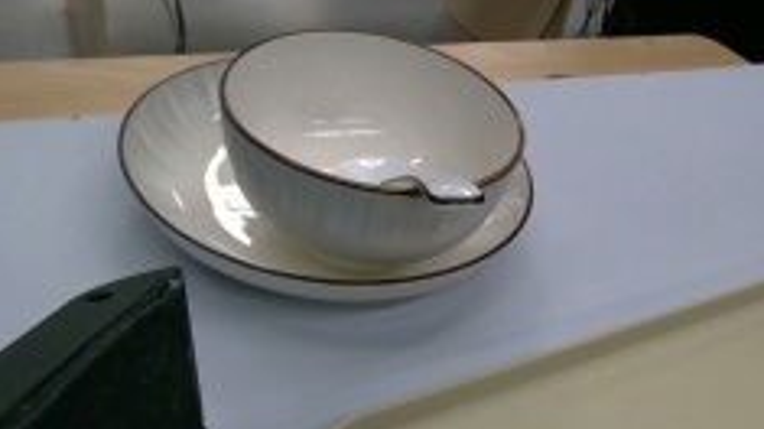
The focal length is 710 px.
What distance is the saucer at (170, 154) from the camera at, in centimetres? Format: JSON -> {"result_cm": 31.2}
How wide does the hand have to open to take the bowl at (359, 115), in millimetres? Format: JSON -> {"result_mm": 107}
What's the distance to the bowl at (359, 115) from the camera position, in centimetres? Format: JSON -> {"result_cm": 31.7}
